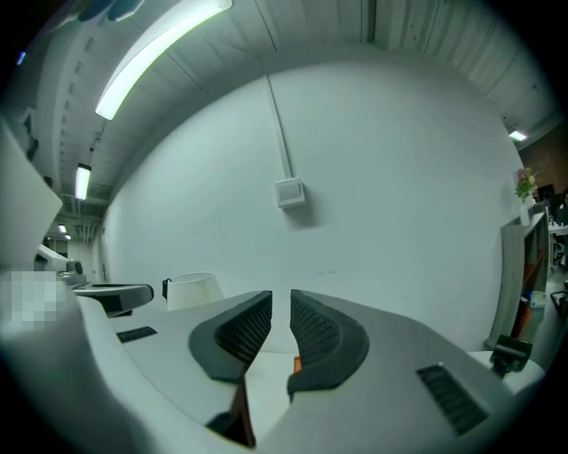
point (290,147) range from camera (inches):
18.4
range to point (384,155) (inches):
14.6
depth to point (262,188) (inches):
18.9
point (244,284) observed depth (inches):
18.2
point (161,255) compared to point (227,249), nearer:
point (227,249)
